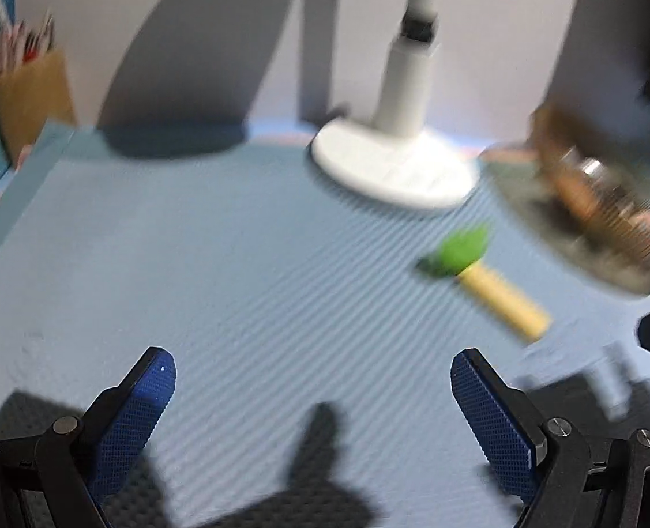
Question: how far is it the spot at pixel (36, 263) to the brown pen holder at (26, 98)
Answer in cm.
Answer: It comes to 18.2 cm.

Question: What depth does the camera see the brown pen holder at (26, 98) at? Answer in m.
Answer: I'd say 0.221 m.

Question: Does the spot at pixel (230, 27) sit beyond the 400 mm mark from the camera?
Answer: No.

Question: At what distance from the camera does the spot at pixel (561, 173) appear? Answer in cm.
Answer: Close to 27.2 cm.

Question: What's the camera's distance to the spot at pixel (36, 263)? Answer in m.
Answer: It's about 0.190 m away.

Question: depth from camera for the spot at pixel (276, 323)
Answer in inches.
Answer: About 7.6 in from the camera.

